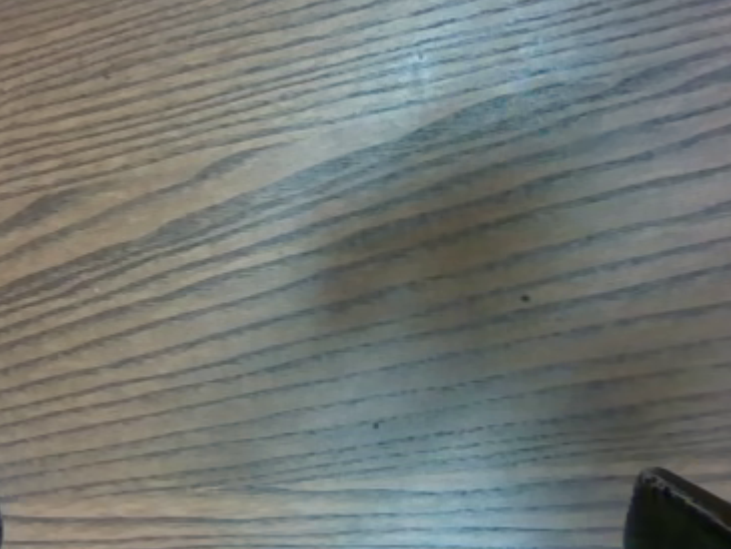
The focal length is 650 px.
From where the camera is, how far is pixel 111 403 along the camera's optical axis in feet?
0.79

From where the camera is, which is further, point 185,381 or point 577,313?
point 185,381

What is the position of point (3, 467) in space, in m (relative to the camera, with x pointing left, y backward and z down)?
(0.148, -0.253, 0.079)

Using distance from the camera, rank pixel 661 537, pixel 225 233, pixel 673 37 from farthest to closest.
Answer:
1. pixel 225 233
2. pixel 673 37
3. pixel 661 537

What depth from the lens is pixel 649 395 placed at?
0.21 metres

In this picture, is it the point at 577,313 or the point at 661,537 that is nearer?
the point at 661,537

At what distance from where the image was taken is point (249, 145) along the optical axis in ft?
0.70

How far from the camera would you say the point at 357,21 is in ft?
0.66

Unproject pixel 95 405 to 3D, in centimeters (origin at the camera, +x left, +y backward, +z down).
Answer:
(10.4, -24.1, 5.0)

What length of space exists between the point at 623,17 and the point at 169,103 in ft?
0.47

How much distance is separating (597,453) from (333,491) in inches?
3.53

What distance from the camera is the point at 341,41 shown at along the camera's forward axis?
0.20 metres

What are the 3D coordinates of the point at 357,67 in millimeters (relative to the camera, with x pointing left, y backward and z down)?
(3, -204, -65)

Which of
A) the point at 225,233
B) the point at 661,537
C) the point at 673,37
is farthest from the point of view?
the point at 225,233

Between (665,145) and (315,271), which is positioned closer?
(665,145)

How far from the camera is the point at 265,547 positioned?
0.791 ft

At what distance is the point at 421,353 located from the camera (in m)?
0.22

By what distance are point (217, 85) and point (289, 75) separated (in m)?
0.03

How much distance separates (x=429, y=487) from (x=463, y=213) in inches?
3.73

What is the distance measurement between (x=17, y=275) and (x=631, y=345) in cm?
21.7

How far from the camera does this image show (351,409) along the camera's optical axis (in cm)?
22.5

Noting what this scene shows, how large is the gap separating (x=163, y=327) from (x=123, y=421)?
0.04 m

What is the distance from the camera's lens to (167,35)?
21.0 cm
